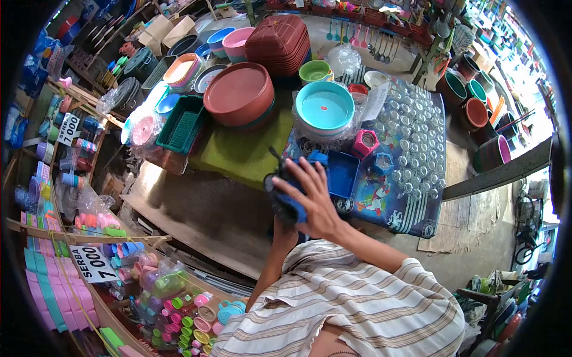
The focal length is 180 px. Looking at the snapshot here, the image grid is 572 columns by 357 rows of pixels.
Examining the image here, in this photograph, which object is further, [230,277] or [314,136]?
[230,277]

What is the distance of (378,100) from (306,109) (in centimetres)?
46.0

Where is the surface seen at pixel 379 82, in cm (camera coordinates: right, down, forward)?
(70.9, -67.9, 112.0)

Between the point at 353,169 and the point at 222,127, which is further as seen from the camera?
the point at 222,127

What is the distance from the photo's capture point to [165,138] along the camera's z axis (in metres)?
1.067

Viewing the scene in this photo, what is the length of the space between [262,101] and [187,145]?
0.511 meters

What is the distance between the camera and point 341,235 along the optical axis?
13.99 inches

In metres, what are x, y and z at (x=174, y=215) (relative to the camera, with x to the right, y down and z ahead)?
(-1.170, 0.449, 1.664)

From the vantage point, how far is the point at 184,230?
1.519 metres

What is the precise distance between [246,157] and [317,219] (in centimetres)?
78.5

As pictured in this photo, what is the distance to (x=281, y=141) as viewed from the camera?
1054 millimetres

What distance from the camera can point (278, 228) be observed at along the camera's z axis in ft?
1.345

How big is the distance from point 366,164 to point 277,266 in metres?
0.777

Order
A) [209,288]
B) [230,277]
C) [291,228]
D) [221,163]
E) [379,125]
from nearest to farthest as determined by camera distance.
[291,228], [209,288], [379,125], [221,163], [230,277]

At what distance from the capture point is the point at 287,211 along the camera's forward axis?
31.9cm

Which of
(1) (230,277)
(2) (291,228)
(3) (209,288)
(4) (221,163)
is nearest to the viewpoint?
(2) (291,228)

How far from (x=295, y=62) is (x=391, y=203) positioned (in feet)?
3.269

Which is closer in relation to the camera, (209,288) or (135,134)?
(209,288)

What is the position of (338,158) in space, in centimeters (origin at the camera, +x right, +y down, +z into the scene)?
(29.4, -8.3, 97.1)

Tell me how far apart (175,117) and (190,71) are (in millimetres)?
394

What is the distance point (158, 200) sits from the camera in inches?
67.43

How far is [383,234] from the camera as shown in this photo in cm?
120.2

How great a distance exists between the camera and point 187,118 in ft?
3.698
